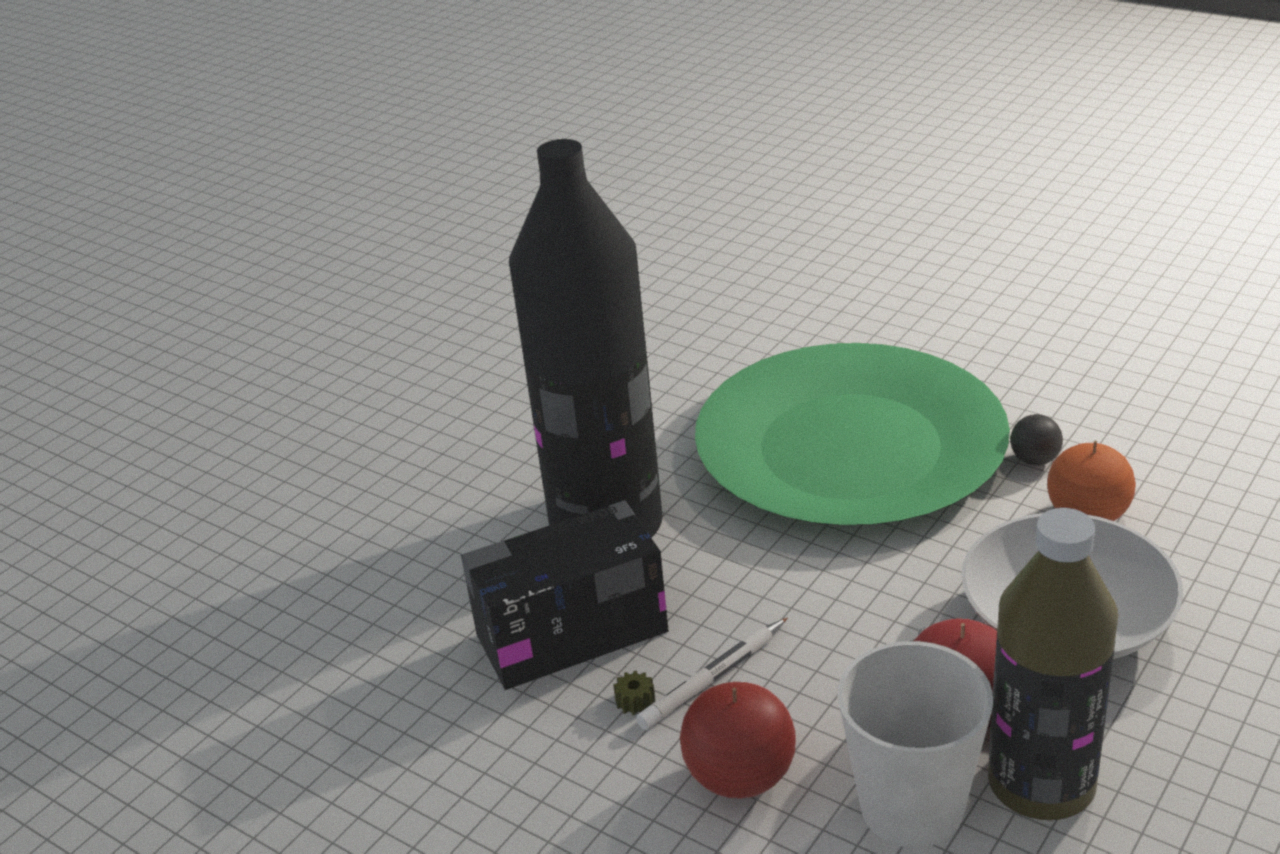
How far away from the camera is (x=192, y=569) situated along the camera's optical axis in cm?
117.9

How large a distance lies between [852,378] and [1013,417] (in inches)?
5.40

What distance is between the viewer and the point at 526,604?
101.1 centimetres

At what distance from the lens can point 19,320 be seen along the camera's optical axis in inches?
59.94

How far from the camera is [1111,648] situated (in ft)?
2.800

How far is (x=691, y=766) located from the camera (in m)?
0.931

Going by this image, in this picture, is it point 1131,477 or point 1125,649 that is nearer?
point 1125,649

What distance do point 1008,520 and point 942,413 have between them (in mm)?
135

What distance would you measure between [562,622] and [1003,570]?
1.024 feet

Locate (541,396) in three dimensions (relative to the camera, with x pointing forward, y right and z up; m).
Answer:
(1.083, -0.069, 0.021)

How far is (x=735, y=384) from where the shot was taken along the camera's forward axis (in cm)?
128.7

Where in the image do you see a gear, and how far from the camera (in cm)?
[634,692], 101.1 cm

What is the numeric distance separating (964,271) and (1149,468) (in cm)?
32.9

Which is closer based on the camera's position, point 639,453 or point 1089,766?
point 1089,766

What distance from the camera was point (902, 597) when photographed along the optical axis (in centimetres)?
108.6

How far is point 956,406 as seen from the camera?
1.248 metres

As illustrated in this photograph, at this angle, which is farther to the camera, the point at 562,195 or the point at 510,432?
the point at 510,432

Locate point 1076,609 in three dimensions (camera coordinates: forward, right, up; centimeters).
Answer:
(83.3, 23.6, -9.9)

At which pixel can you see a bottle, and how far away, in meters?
(584, 346), 1.044 meters
